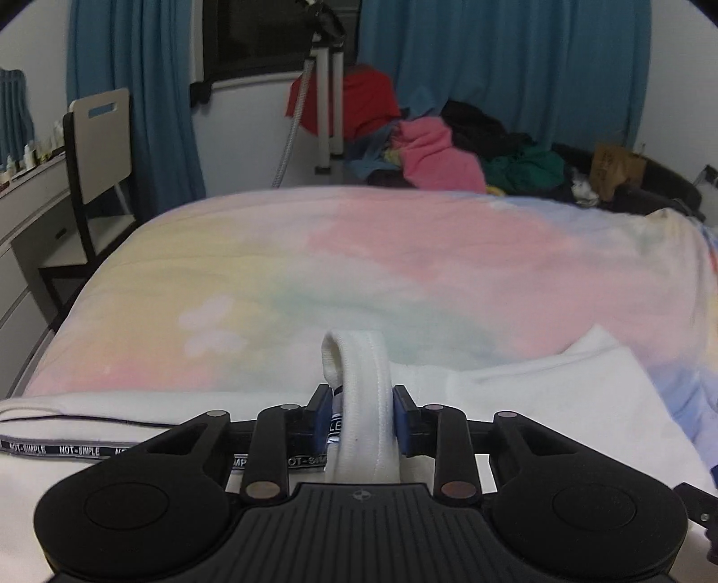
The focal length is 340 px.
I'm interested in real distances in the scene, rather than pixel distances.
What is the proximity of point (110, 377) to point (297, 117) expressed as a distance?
1082 millimetres

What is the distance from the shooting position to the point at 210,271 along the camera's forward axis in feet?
1.100

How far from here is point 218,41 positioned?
1.115m

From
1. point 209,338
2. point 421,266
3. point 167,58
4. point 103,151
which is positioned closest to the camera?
point 209,338

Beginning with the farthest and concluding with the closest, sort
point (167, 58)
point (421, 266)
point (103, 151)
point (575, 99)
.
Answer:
point (575, 99)
point (167, 58)
point (103, 151)
point (421, 266)

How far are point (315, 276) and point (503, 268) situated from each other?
0.688ft

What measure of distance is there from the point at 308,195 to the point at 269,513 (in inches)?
18.21

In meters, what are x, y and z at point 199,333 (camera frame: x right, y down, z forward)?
(-0.141, 0.018, 0.263)

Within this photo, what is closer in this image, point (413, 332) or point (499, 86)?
point (413, 332)

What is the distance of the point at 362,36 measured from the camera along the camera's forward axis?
103.3 cm

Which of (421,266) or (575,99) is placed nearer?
(421,266)

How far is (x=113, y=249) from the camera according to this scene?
3.271ft

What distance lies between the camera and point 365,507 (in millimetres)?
57

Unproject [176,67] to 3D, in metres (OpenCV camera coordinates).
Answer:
(-0.830, -1.087, 1.017)

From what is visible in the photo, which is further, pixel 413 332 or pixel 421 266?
pixel 421 266

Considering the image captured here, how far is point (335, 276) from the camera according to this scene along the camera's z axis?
1.123ft

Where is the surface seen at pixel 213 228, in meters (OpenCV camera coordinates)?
(-0.195, -0.108, 0.397)

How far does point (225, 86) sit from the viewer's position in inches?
47.33

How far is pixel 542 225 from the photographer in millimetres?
434

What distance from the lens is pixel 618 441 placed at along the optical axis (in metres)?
0.158

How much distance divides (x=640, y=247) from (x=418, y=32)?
4.176ft

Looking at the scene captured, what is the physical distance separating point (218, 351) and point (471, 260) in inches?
11.08

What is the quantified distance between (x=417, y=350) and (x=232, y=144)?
61.09 inches
